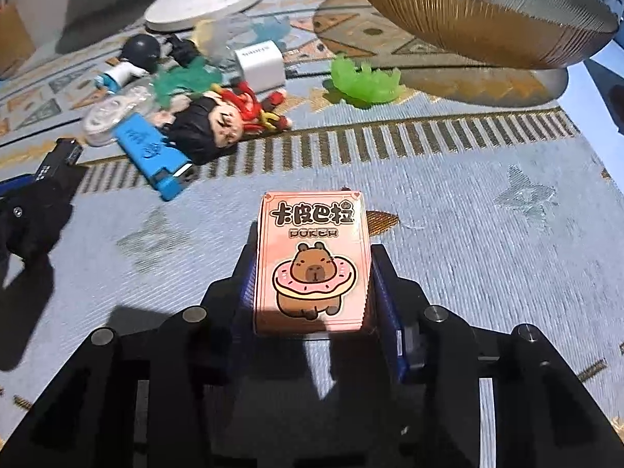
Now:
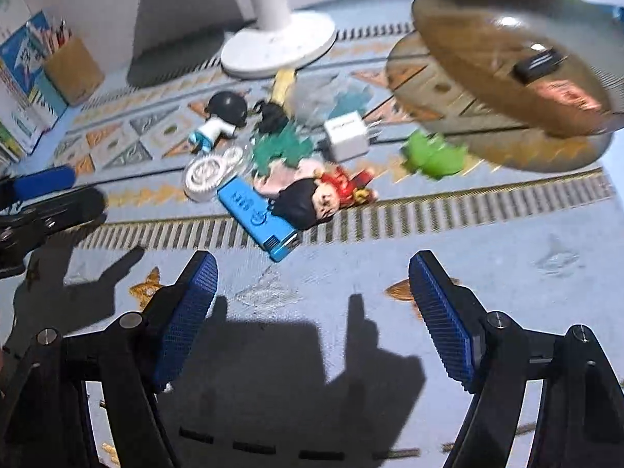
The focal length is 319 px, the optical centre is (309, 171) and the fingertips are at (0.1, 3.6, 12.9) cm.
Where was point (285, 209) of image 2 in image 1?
[178, 133]
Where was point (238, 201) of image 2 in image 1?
[131, 136]
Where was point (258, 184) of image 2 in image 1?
[157, 117]
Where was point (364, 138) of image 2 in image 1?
[280, 66]
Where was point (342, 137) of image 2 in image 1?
[254, 62]
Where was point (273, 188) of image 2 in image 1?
[171, 118]
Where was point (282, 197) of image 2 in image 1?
[176, 121]
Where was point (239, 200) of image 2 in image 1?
[133, 135]
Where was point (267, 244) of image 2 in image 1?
[156, 177]
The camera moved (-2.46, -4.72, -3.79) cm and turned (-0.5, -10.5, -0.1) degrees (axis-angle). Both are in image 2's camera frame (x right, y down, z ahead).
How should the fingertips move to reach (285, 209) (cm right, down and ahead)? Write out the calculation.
Same point in image 1: (178, 133)
Lens distortion: small
Without the rotation = (178, 133) rotated by (0.5, 10.5, 0.1) degrees = (242, 132)
Shift in y = 132 - 209 = -77 px
Pixels from centre = 132 - 171 = -39 px
Depth = (focal length · move down - pixels from centre · move ahead) / shift = (319 · (-4.72) - (-39) · (-3.79)) / (-77) = (-1505.68 - 147.81) / (-77) = -1653.49 / (-77) = 21.5 cm
Right of the camera = (x - centre x) · depth / focal length = (285 - 309) · 21.5 / 319 = -1.6 cm
Down from the camera = (y - centre y) · depth / focal length = (209 - 171) · 21.5 / 319 = 2.6 cm
From the fingertips = (right, down, depth) - fingertips = (-1.6, 2.6, 21.5) - (0.1, 3.6, 12.9) = (-1.7, -1.0, 8.6) cm
If I closed now, would that point be between the fingertips? no
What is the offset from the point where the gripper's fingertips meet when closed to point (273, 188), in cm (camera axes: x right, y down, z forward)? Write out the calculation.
Same point in image 1: (171, 118)
Lens distortion: small
Without the rotation = (171, 118) rotated by (0.5, 10.5, 0.1) degrees = (236, 118)
Shift in y = 118 - 188 = -70 px
Pixels from centre = 118 - 171 = -53 px
Depth = (focal length · move down - pixels from centre · move ahead) / shift = (319 · (-4.72) - (-53) · (-3.79)) / (-70) = (-1505.68 - 200.87) / (-70) = -1706.55 / (-70) = 24.4 cm
Right of the camera = (x - centre x) · depth / focal length = (273 - 309) · 24.4 / 319 = -2.8 cm
Down from the camera = (y - centre y) · depth / focal length = (188 - 171) · 24.4 / 319 = 1.3 cm
From the fingertips = (right, down, depth) - fingertips = (-2.8, 1.3, 24.4) - (0.1, 3.6, 12.9) = (-2.9, -2.3, 11.5) cm
If I closed now, would that point be between the fingertips? no
